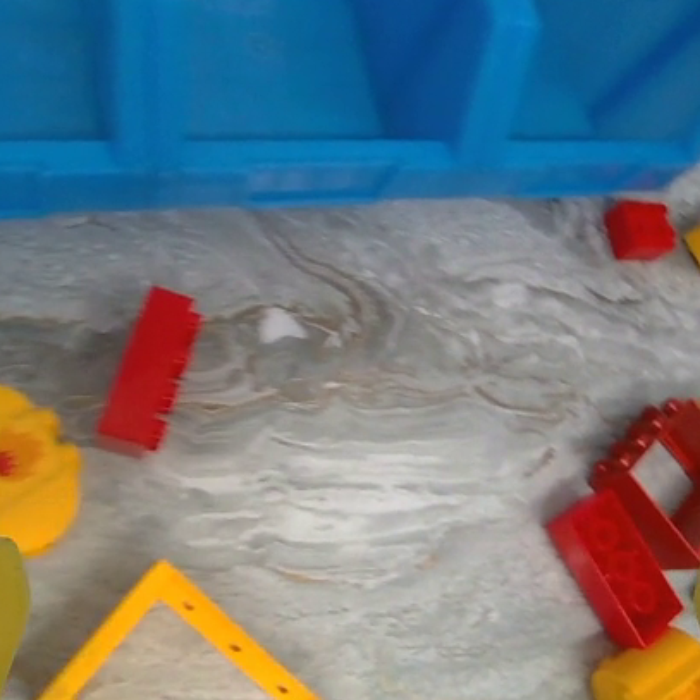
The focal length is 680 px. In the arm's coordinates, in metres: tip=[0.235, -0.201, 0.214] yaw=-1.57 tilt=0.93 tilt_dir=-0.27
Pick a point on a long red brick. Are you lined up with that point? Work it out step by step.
Long red brick: pixel (150, 368)
Spot straight below the gripper: (194, 610)
Error right in the picture ≈ -0.027 m
Error up in the picture ≈ 0.086 m
Picture right, in the arm's axes = (cos(yaw), sin(yaw)) = (cos(-1.57), sin(-1.57)) = (0.001, -1.000)
Picture up, in the arm's axes = (-sin(yaw), cos(yaw)) = (1.000, 0.001)
Move = error right · picture right + error up · picture up = -0.027 · (0.001, -1.000) + 0.086 · (1.000, 0.001) = (0.086, 0.027) m
Target = tip + move = (0.235, -0.201) + (0.086, 0.027) = (0.321, -0.174) m
Distance to move = √(0.086² + 0.027²) = 0.090 m
Lined up (within 0.02 m)? 0.090 ≥ 0.02, so no
